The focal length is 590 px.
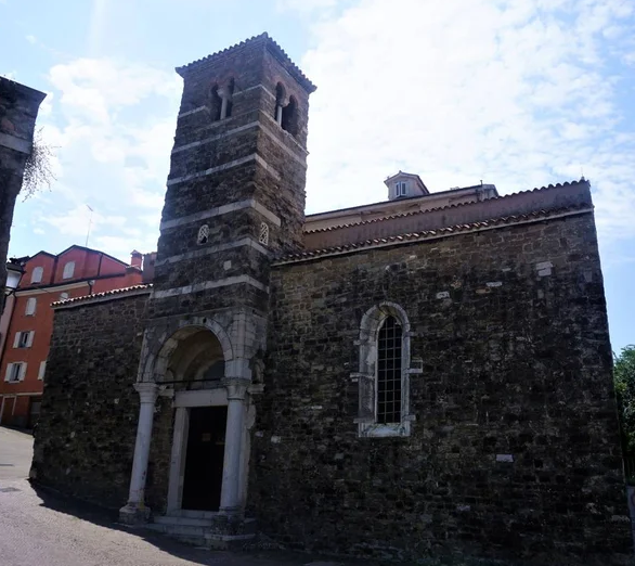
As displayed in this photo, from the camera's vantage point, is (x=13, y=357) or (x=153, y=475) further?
(x=13, y=357)

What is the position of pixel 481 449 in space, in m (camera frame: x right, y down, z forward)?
(3.21, 3.26, 11.57)

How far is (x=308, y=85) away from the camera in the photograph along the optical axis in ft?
63.9

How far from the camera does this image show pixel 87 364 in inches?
697

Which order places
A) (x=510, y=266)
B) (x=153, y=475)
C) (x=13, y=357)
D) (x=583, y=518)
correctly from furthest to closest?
(x=13, y=357)
(x=153, y=475)
(x=510, y=266)
(x=583, y=518)

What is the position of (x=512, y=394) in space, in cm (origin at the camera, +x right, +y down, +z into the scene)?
(382, 218, 1160)

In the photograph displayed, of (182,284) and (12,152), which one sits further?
(182,284)

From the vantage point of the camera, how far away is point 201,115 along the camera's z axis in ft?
59.5

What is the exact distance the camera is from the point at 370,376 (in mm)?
13416

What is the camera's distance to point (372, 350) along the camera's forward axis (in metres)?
13.6

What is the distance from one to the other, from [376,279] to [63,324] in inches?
425

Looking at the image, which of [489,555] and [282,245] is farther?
[282,245]

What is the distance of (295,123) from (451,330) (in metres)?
9.40

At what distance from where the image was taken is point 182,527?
13.7 metres

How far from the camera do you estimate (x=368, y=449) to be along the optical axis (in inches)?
504

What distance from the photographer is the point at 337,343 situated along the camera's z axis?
14.1 metres

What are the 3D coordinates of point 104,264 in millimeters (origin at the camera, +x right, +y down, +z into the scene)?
(-13239, -1179, 36808)

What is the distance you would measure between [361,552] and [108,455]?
769 cm

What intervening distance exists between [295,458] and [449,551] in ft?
13.1

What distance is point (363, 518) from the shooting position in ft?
40.8

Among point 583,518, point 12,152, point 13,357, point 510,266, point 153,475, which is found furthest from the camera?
point 13,357

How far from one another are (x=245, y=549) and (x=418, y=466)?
164 inches

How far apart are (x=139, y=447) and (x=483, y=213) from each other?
11.5 metres
